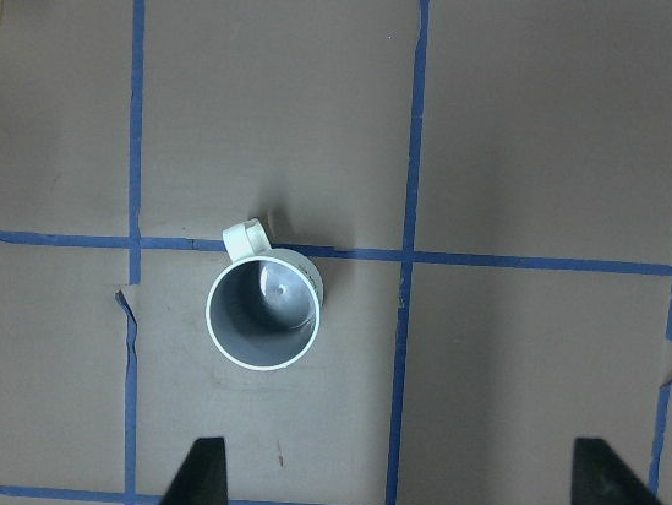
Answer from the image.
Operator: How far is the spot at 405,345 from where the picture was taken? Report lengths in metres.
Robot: 0.511 metres
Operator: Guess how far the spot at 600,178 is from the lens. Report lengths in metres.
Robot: 0.489 metres
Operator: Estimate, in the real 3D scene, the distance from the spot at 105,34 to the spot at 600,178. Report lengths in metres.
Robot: 0.444 metres
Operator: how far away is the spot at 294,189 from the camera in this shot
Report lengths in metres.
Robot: 0.498 metres
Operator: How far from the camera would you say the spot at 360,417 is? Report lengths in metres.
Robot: 0.519 metres
